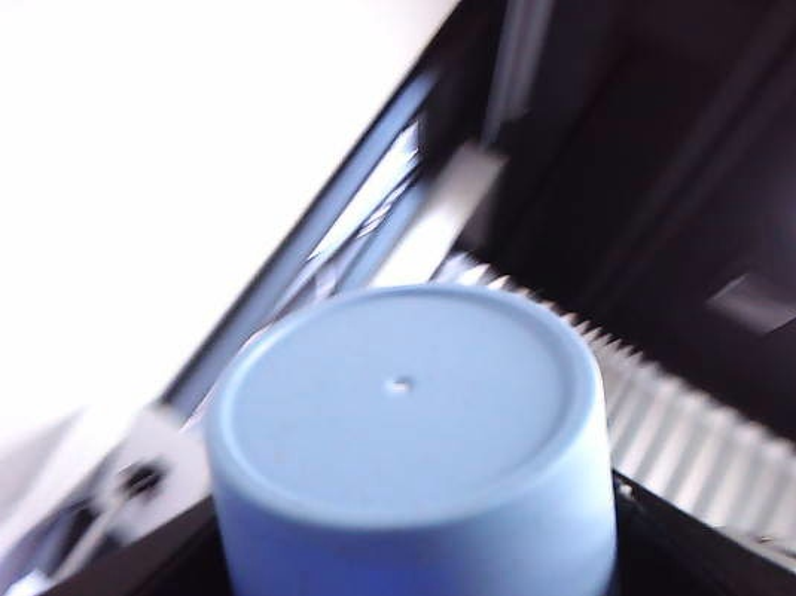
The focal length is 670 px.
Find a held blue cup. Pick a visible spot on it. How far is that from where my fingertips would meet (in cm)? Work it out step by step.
Where the fingertips would meet: at (427, 494), depth ≈ 13.3 cm
Held blue cup: at (417, 491), depth ≈ 8.1 cm
Ahead = object depth − fingertip depth = 8.1 − 13.3 = -5.2 cm
Right of the fingertips ≈ -0.1 cm
Down from the fingertips ≈ -1.1 cm
Total distance = √(ahead² + right² + down²) = √((-5.2)² + (-0.1)² + (-1.1)²) = 5.3 cm
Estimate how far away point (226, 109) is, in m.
1.124
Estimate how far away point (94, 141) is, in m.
0.920
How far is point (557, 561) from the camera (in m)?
0.086
